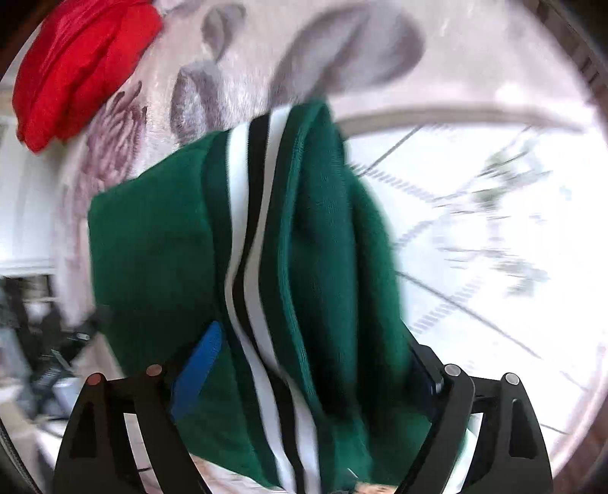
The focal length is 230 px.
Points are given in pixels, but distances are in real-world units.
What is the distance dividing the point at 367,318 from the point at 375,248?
1.11 inches

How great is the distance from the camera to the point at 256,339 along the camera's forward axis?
98 mm

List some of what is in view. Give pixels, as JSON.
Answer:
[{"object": "red garment", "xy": [79, 64]}]

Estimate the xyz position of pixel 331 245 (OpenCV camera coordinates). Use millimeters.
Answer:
(10, -5, 87)

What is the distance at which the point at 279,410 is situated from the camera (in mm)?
102

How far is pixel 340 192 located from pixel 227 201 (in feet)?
0.178

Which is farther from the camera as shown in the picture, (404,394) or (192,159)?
(192,159)

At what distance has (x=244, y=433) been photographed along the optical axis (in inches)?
4.39

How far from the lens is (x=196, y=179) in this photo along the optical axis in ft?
0.369

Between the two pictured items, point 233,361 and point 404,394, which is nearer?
point 404,394

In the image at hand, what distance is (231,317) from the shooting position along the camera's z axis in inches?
4.17

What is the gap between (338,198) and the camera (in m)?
0.087

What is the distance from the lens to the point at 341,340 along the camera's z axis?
86mm

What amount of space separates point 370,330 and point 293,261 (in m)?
0.042

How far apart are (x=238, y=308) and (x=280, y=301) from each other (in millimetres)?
27

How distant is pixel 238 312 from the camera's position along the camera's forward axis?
0.102 m

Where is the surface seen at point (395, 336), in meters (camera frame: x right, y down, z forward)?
(0.037, 0.032, 0.085)
